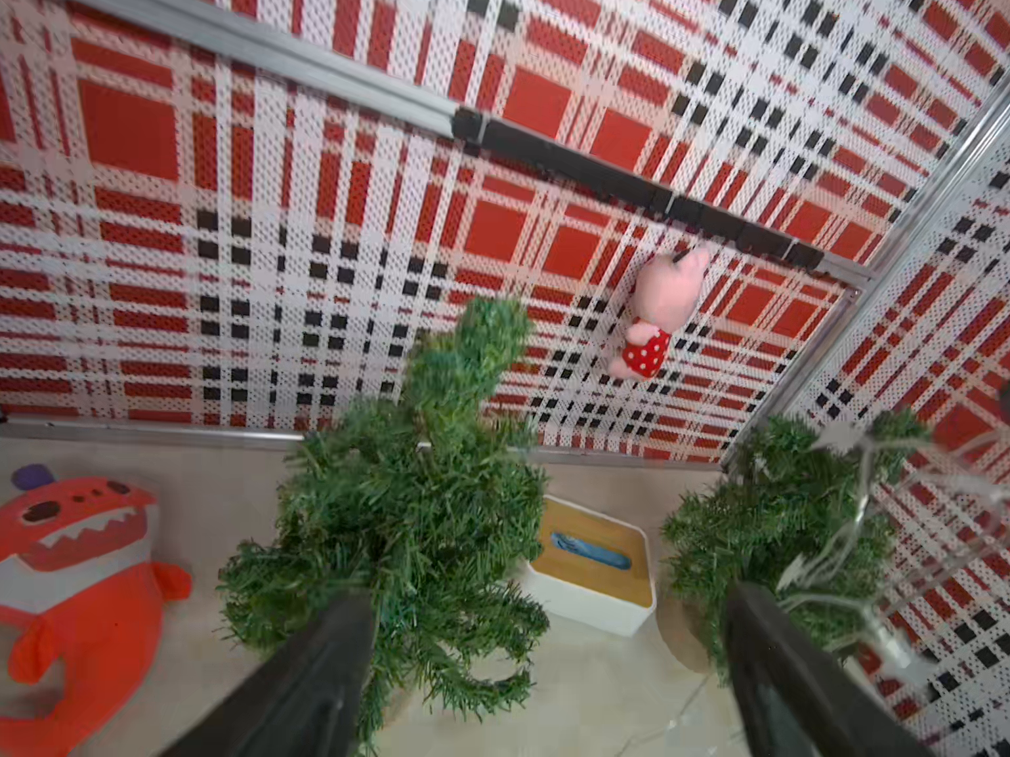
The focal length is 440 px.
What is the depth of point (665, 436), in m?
0.934
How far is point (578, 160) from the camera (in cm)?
50.6
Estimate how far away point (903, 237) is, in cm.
74.9
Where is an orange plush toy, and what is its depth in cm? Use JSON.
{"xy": [71, 584], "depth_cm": 35.3}
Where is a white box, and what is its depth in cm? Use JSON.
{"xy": [589, 577], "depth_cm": 55.7}
